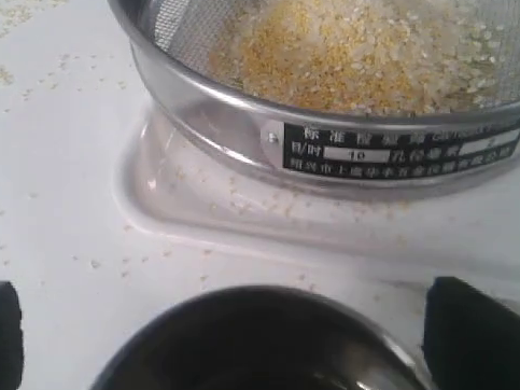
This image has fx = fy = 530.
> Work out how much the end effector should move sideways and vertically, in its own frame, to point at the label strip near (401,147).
right by 2.2 inches, then up by 0.9 inches
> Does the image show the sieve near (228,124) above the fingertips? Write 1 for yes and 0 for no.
1
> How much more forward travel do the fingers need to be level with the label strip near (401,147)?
2.2 inches
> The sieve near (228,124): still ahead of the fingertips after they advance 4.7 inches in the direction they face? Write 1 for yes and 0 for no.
0
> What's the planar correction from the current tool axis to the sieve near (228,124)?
right by 0.1 inches, then up by 1.0 inches
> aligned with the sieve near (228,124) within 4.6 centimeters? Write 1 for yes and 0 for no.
1
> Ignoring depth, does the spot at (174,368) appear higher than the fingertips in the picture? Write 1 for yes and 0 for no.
0
